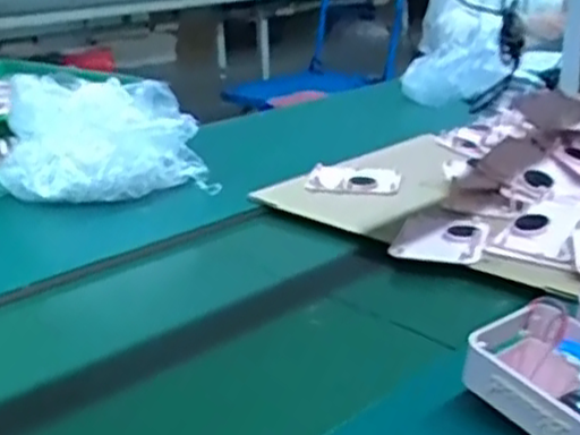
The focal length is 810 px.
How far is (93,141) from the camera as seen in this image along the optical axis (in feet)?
3.564

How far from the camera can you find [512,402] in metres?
0.577

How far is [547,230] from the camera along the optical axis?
87.5 centimetres

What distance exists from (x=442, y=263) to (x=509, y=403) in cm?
27.8

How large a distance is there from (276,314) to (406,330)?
130mm

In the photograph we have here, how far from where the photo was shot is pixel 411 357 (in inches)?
29.52

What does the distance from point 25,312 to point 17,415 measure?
5.61 inches

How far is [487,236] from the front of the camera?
35.08 inches

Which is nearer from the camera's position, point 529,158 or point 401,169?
point 529,158

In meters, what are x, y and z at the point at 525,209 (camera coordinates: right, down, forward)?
(0.275, -0.010, 0.952)

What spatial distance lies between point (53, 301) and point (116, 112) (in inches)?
13.76

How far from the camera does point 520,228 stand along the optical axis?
875mm

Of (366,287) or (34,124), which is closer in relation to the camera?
(366,287)

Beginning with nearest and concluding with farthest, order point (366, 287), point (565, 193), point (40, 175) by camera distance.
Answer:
1. point (366, 287)
2. point (565, 193)
3. point (40, 175)

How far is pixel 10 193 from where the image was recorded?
1.106 m

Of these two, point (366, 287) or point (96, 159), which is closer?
point (366, 287)

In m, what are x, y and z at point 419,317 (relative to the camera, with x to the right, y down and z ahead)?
(0.121, 0.094, 0.759)

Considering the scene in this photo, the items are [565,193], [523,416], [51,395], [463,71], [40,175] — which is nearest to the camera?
[523,416]

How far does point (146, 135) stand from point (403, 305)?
0.483m

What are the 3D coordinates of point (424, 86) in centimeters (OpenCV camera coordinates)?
(26.8, -26.2, 162.1)

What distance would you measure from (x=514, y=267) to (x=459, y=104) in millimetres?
800

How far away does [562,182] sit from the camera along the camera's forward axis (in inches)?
37.73

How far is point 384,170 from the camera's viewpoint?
116.0 centimetres
